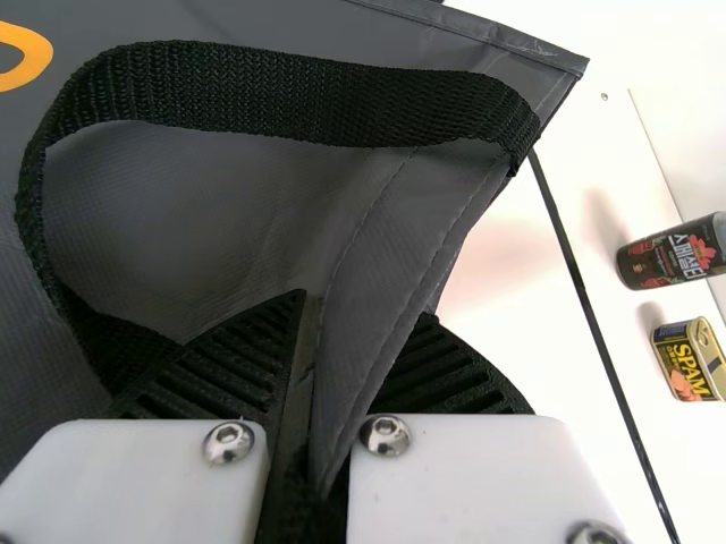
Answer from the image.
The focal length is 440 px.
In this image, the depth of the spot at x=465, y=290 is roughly 43 centimeters.
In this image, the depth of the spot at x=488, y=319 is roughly 44 centimeters.
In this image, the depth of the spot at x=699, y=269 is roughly 47 centimeters.
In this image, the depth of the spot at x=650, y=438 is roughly 50 centimeters.
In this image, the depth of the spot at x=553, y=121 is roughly 59 centimeters.
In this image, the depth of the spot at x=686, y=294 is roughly 62 centimeters.
